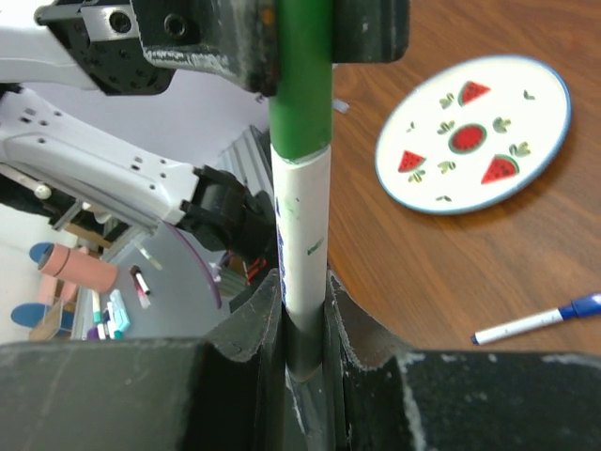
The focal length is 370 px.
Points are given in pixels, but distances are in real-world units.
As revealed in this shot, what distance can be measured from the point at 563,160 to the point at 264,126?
0.531 meters

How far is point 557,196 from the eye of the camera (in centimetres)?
33.5

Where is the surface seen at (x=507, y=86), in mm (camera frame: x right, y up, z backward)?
(222, 161, -407)

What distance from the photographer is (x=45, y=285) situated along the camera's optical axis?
2.326 meters

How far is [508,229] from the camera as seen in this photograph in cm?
34.9

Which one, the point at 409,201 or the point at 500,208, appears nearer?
the point at 500,208

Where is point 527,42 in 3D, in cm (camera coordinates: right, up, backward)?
(25.8, 22.2, -43.0)

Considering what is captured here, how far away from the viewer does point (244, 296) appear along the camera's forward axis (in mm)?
523

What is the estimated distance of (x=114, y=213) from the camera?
71.4 centimetres

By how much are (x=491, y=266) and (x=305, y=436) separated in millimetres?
251

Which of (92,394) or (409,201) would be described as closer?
(92,394)

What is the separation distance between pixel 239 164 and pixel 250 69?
0.661 m

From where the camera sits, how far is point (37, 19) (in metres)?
0.219

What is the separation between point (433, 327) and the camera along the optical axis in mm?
352

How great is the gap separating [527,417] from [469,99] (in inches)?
18.56

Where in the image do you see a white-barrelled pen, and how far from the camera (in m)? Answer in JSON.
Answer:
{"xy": [302, 236], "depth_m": 0.087}

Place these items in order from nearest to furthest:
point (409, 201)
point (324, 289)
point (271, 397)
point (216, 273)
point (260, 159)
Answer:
point (271, 397) < point (324, 289) < point (409, 201) < point (216, 273) < point (260, 159)

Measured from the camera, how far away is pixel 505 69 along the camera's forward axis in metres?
0.413
